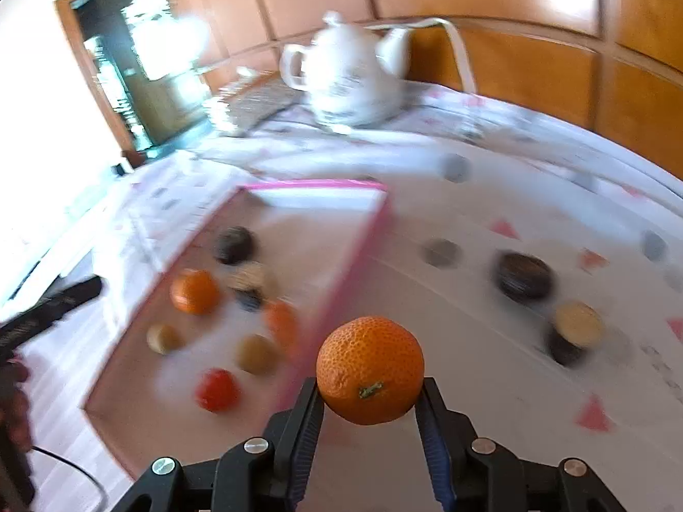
breadth of the orange near (371, 363) - 4cm
the pink-rimmed tray near (317, 231) to the orange near (371, 363) dist - 21cm
the pink-rimmed tray range from camera - 29cm
foreground pick, the dark round fruit near (525, 278) vs the orange near (371, 363) - the orange
